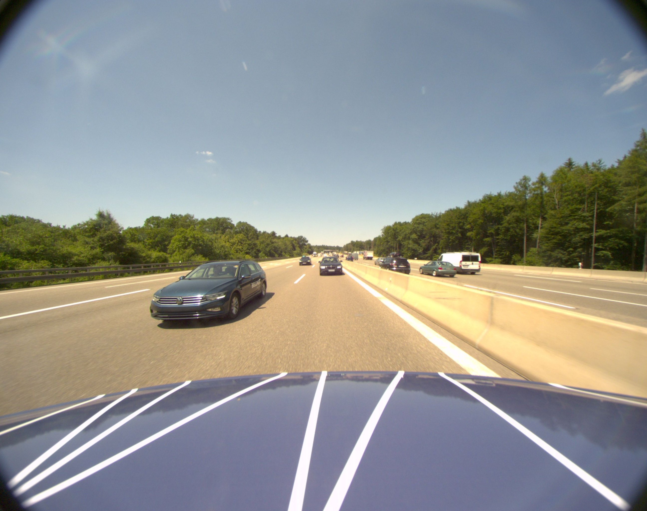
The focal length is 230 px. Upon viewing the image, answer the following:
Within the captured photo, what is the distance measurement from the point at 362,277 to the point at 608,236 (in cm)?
6603

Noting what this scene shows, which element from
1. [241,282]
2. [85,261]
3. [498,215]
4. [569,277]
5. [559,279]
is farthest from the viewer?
[498,215]

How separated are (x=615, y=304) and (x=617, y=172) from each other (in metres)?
50.2

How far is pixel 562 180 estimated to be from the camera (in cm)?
4912

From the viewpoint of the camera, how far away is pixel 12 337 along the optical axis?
5115 millimetres

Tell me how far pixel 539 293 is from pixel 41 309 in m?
21.7

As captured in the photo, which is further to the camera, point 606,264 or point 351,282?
point 606,264

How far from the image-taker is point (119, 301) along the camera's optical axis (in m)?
9.40

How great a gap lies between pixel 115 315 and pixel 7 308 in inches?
220

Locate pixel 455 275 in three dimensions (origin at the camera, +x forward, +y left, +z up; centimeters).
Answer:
(1630, -938, -127)

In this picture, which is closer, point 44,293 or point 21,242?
point 44,293

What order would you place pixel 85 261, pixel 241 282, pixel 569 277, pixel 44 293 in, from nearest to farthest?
1. pixel 241 282
2. pixel 44 293
3. pixel 569 277
4. pixel 85 261

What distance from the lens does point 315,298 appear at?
28.7 ft

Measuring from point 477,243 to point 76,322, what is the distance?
91.2 meters

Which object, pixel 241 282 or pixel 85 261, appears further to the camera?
pixel 85 261

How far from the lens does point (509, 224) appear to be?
208 feet

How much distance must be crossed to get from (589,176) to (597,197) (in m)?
4.96

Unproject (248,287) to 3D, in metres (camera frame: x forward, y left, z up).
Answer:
(6.71, 2.26, -0.87)

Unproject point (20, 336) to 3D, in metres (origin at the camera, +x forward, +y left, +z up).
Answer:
(5.21, 6.98, -1.80)

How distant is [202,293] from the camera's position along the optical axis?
532 cm

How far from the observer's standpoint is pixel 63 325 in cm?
602

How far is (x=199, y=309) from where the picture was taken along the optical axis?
5.07 metres

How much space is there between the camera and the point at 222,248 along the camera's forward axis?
175 feet
